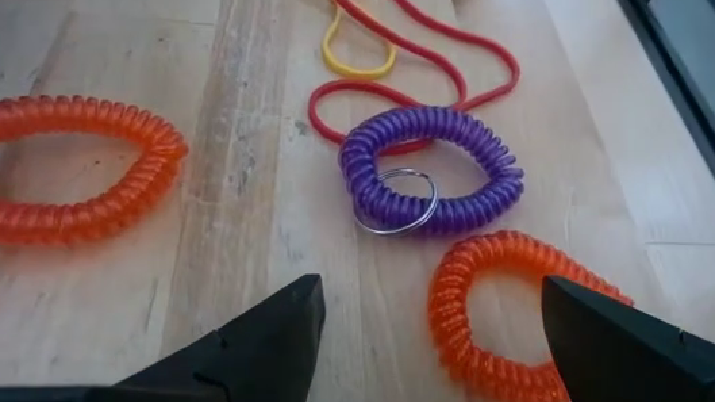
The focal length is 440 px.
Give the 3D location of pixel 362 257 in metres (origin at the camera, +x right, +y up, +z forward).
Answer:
(0.002, -0.017, 0.129)

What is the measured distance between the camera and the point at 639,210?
0.15 metres

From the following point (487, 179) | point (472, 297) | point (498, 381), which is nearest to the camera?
point (498, 381)

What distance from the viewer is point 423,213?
0.13m

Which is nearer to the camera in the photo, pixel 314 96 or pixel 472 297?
pixel 472 297

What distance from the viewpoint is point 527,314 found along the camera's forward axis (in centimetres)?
12.6

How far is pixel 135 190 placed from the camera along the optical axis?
0.388 feet

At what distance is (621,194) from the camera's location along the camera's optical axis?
0.16 meters

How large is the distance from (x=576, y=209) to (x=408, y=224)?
0.220 feet

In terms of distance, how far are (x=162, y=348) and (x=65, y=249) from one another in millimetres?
38

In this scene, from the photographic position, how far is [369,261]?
0.13m

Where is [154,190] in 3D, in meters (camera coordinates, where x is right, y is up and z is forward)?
(-0.054, 0.003, 0.122)

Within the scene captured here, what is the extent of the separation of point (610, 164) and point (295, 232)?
0.408 ft

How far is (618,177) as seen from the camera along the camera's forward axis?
162 millimetres

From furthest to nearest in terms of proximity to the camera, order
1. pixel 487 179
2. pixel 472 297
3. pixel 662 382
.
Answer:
pixel 487 179 > pixel 472 297 > pixel 662 382

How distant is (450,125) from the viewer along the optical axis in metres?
0.15

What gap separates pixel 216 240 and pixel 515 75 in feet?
0.44

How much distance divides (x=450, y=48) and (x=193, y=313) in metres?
0.15

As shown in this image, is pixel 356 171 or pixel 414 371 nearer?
pixel 414 371

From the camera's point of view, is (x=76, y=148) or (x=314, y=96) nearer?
(x=76, y=148)

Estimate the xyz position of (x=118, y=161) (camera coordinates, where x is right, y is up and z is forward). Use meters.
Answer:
(-0.070, 0.011, 0.133)

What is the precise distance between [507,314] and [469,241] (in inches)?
0.96

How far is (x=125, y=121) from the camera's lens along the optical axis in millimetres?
129
